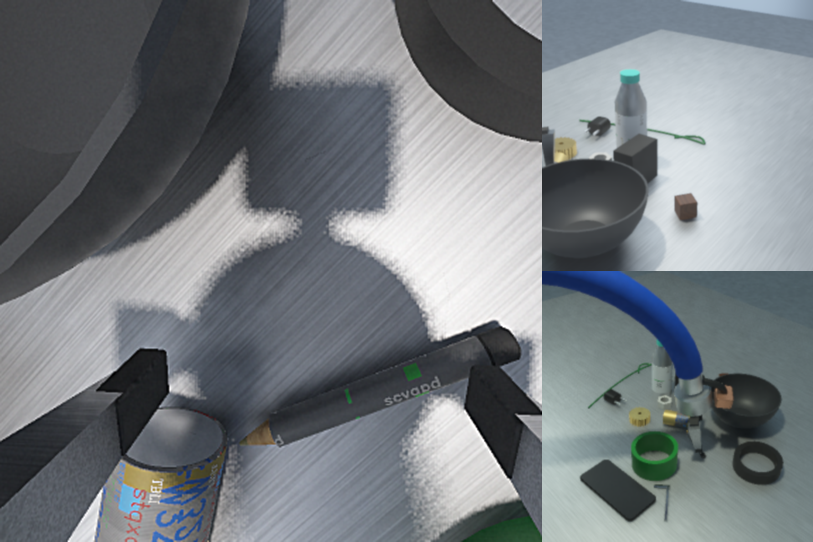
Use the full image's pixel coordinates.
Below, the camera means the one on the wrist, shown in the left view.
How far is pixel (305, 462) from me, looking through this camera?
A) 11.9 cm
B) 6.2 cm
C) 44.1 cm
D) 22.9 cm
A
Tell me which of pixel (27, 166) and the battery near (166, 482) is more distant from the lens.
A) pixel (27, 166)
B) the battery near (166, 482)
A
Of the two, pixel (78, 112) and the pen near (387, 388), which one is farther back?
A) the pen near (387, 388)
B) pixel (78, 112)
B
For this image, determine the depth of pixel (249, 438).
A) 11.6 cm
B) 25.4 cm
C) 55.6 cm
A
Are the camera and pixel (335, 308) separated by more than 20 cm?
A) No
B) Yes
A
